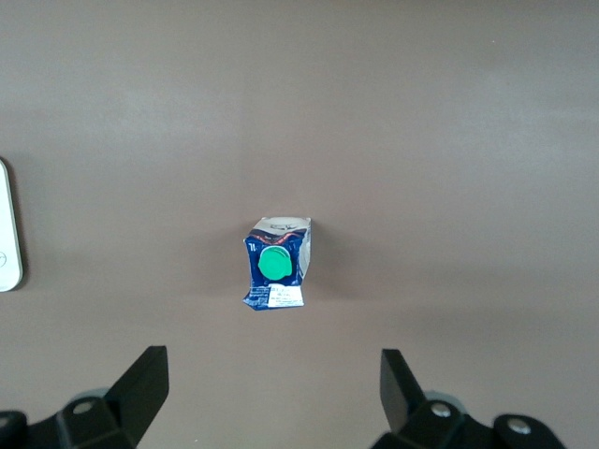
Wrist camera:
Prompt: How much approach distance remains between the fingertips and the round green cap? (in millimeters)
Response: 201 millimetres

Prompt: How far do the fingertips need to slide left or right to match up with the round green cap? (in millimeters)
Response: left by 13 millimetres

Prompt: How far should the fingers shift up or down, in the wrist frame, to be in line with the round green cap? (in millimeters)
Response: up by 3 millimetres

